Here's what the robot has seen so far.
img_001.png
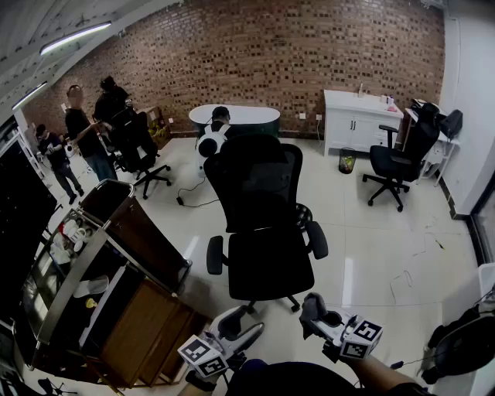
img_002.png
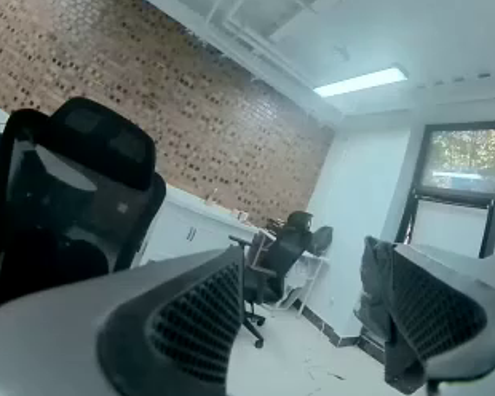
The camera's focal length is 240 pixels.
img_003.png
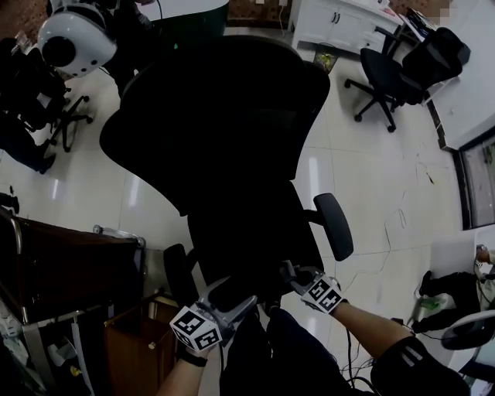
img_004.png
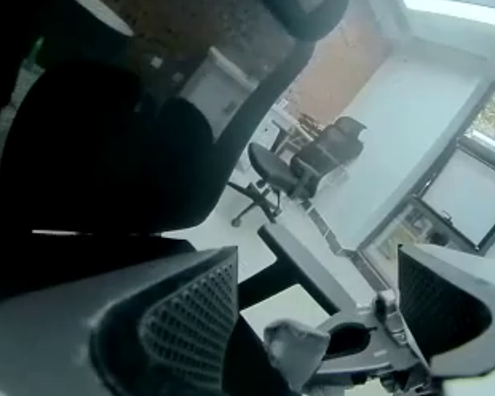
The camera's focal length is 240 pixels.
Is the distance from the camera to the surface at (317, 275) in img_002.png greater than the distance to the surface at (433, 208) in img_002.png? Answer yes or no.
yes
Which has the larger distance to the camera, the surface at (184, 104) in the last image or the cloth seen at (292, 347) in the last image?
My answer is the surface at (184, 104) in the last image.
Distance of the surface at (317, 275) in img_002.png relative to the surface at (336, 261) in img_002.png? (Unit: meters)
It comes to 0.32 m.
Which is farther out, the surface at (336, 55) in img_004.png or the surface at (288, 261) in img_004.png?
The surface at (336, 55) in img_004.png is deeper.
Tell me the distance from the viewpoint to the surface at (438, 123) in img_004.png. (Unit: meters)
That's 1.88 m.
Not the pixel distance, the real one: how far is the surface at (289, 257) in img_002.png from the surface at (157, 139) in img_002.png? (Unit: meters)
They're about 1.85 m apart.
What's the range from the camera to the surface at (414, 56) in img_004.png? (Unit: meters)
Depth: 2.20 m.
